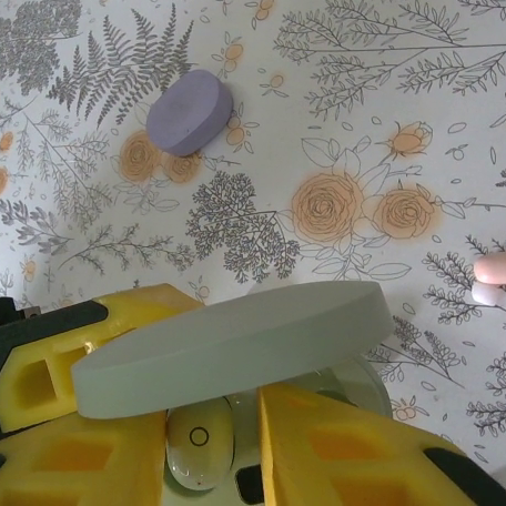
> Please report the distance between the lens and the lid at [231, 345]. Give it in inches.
About 2.5 inches from the camera.
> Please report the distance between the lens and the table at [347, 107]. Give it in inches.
About 9.7 inches from the camera.
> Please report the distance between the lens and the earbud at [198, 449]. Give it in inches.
About 3.6 inches from the camera.
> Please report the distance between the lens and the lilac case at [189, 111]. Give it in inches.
About 10.7 inches from the camera.
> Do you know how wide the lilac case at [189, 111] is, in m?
Close to 0.057 metres.
